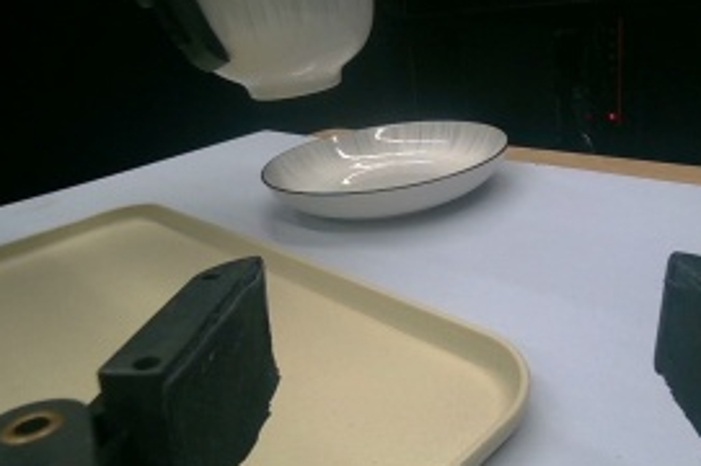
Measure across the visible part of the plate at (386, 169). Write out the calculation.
Actual size ≈ 16.3 cm
Edge pixels: (268, 184), (499, 158)
Size in the image = √((499 - 268)² + (184 - 158)²) = 232 px
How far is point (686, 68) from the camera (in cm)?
131.3
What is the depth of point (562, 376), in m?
0.209
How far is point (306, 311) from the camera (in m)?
0.269
